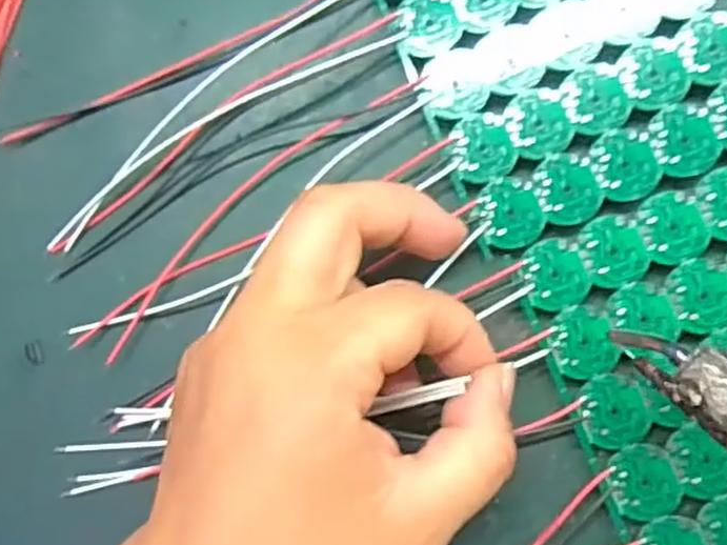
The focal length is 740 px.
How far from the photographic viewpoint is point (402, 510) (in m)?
0.175

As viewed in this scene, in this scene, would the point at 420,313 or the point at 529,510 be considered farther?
the point at 529,510

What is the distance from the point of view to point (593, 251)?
22.1 centimetres

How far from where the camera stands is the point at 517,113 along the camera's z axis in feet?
0.742

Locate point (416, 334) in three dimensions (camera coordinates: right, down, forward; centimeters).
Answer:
(1.3, 1.5, 18.4)

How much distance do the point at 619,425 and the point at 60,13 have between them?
8.96 inches

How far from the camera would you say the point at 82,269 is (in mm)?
253

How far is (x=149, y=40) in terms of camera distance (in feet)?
0.833

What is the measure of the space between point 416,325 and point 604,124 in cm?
9.1

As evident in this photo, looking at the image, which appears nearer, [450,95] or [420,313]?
[420,313]

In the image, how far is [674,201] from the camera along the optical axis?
21.8 centimetres

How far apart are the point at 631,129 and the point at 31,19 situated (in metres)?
0.204

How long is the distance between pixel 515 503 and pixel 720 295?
3.40 inches

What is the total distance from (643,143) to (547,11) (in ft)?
0.164

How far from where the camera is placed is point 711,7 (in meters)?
0.220

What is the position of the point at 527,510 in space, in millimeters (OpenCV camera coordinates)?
(50, 73, 226)

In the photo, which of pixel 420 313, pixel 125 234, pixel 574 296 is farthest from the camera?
pixel 125 234

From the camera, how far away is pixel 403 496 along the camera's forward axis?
0.176m

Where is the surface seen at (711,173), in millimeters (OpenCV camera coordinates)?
(102, -29, 217)

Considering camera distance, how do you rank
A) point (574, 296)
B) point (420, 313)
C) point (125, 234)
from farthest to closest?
1. point (125, 234)
2. point (574, 296)
3. point (420, 313)

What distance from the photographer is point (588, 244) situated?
0.726 feet
